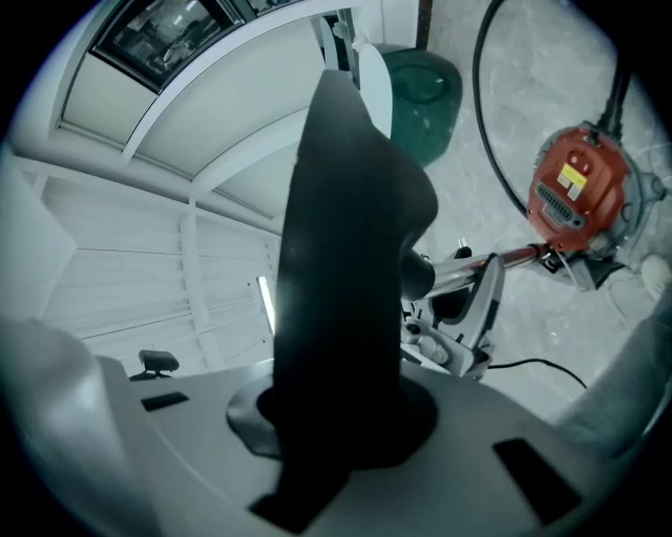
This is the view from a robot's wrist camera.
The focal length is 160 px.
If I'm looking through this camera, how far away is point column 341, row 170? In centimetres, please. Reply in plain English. Relative to the camera, point column 341, row 170 sits at a depth of 7.3 cm.
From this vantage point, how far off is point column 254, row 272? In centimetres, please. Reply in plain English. The range from the camera to point column 254, row 272 is 269.8 cm.
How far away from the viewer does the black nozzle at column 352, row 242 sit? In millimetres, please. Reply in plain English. Relative to the camera, the black nozzle at column 352, row 242 sits at a depth of 74 mm.
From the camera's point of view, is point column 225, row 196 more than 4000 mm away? no
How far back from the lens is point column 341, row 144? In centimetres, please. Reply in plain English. Point column 341, row 144 lies at roughly 7.3 cm from the camera.
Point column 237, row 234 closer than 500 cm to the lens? yes
